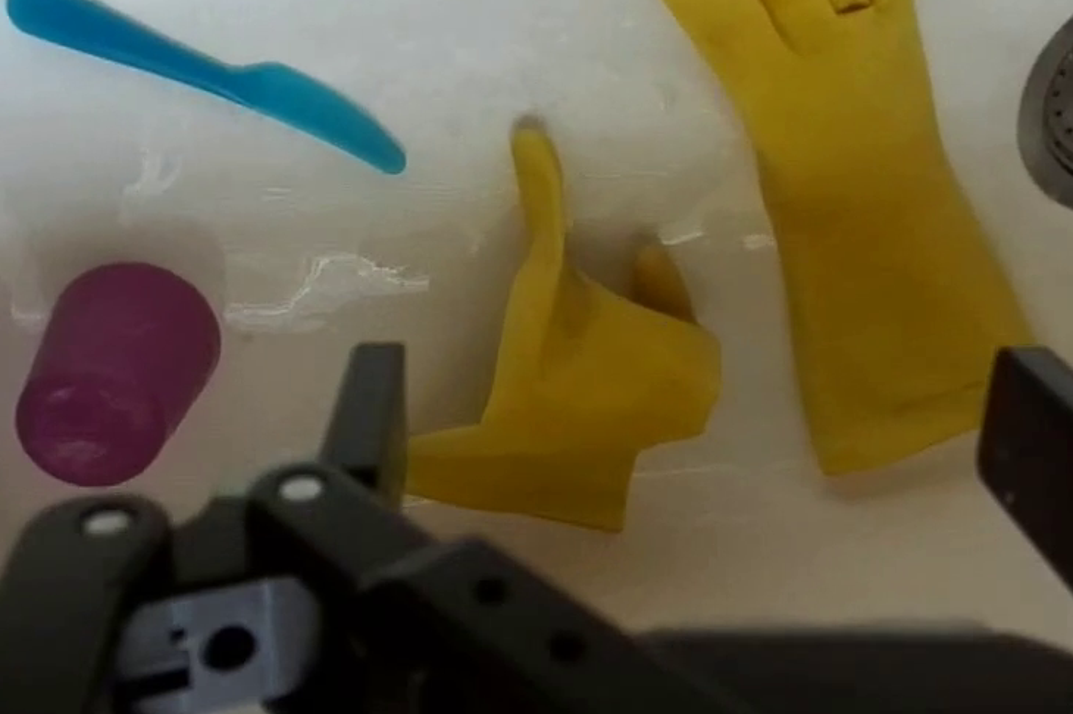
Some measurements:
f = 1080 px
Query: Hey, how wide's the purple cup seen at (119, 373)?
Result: Around 6.5 centimetres, I'd say.
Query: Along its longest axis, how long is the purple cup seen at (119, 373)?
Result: Estimated 10.2 centimetres.
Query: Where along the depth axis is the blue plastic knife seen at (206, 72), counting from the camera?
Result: Estimated at 45.0 centimetres.
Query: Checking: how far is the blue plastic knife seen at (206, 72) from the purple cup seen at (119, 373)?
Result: About 12.9 centimetres.
